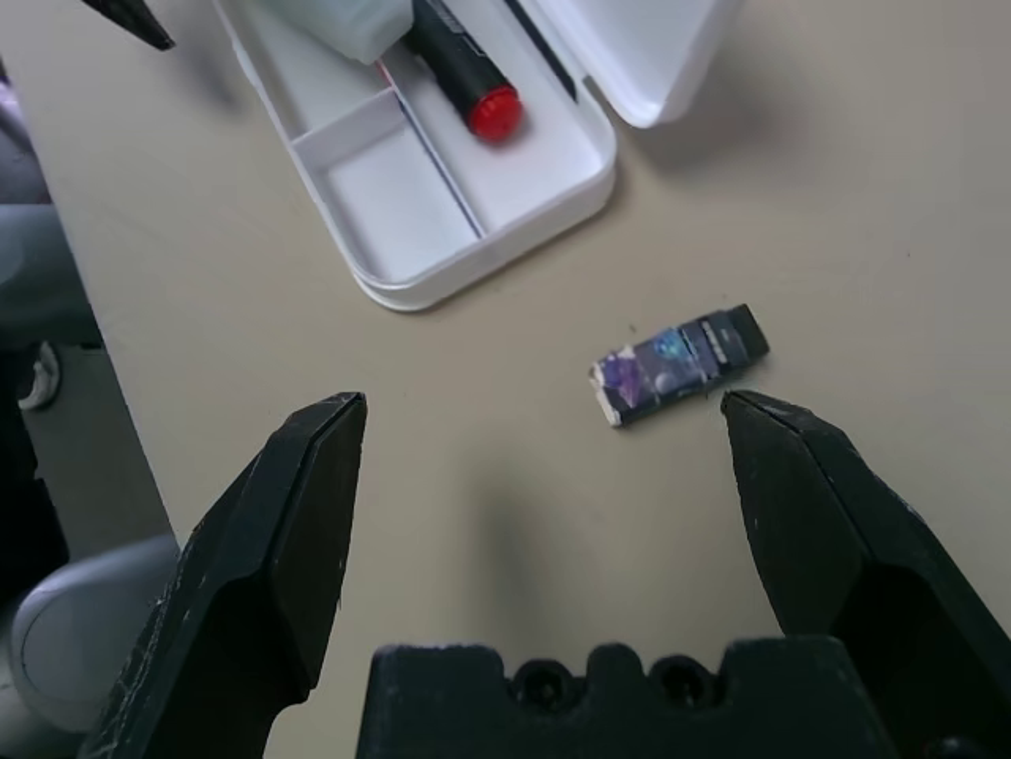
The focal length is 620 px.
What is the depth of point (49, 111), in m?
0.224
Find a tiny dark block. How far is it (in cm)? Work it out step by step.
Location: (678, 364)
Opposite edges: (598, 398), (757, 327)
Span in the image = √((757 - 598)² + (398 - 327)²) = 174 px
Physical span ≈ 4.5 cm
Depth = focal length × physical span / span in the image = 620 × 4.5 / 174 = 16.0 cm
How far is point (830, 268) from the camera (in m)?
0.171
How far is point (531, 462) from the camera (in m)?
0.169
